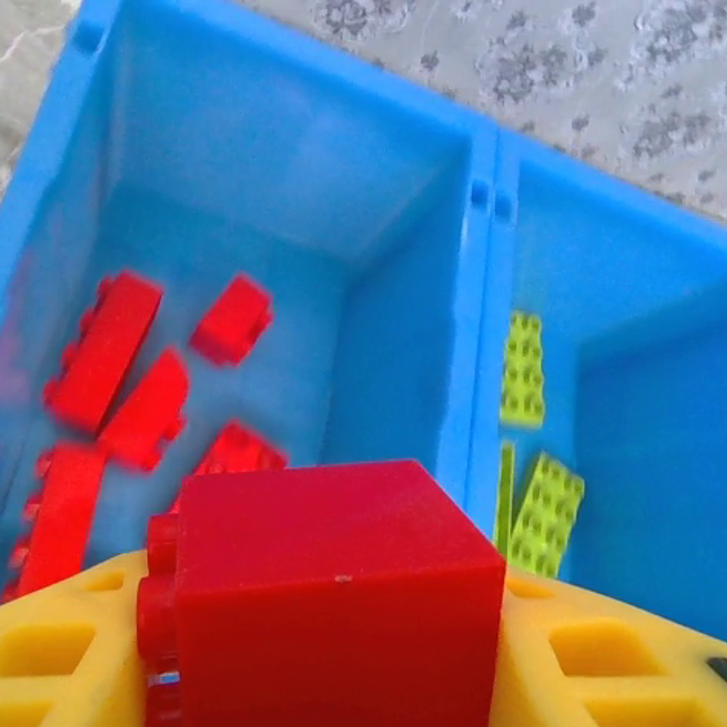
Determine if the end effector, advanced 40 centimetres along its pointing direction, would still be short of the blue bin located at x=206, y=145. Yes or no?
no
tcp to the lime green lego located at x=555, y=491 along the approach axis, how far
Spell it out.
nineteen centimetres
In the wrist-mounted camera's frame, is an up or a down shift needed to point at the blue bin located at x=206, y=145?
up
